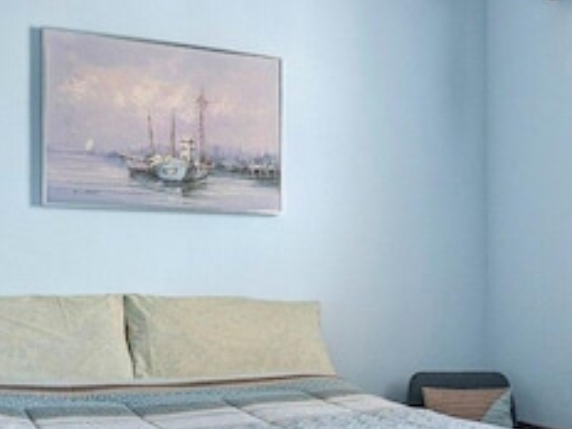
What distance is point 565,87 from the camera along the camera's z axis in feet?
11.2

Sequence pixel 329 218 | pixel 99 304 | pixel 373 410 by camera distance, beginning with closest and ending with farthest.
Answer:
pixel 373 410
pixel 99 304
pixel 329 218

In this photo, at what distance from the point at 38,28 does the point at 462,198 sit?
75.0 inches

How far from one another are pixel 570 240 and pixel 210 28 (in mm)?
1639

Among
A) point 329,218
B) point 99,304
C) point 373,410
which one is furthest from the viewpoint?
point 329,218

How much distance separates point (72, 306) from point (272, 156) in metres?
0.98

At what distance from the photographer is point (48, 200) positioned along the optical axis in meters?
2.92

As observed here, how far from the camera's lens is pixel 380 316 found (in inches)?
139

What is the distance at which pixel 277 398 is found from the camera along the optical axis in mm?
2512

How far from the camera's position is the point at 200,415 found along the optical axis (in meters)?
2.24

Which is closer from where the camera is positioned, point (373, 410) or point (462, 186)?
point (373, 410)

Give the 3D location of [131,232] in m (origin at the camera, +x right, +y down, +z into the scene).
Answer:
(-0.56, 0.07, 3.06)

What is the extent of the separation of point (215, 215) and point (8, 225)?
2.46ft

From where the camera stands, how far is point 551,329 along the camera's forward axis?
3412mm

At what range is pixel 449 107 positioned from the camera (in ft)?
12.3

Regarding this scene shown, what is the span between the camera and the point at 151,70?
3111mm

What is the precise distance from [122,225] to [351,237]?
969mm

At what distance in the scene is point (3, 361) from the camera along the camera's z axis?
8.56 ft

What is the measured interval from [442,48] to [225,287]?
148cm

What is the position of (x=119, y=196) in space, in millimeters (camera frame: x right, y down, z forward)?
(-593, -61, 3029)

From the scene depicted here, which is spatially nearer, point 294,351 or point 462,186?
point 294,351

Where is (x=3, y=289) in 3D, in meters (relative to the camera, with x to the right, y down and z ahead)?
(-0.95, 0.26, 2.84)

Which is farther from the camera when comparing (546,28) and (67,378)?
(546,28)
